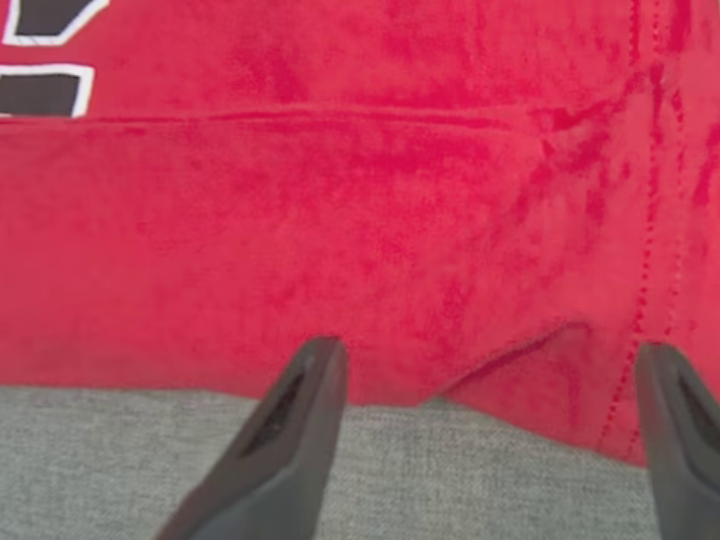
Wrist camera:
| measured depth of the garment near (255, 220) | 6.4 inches. |
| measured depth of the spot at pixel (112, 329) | 6.7 inches. |
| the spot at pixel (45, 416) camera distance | 7.1 inches. |
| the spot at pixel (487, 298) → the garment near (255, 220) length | 2.1 inches. |
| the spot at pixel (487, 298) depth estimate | 5.5 inches. |
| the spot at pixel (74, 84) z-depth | 7.3 inches. |
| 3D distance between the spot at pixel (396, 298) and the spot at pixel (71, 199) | 3.2 inches. |
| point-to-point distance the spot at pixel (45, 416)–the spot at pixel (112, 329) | 1.2 inches. |
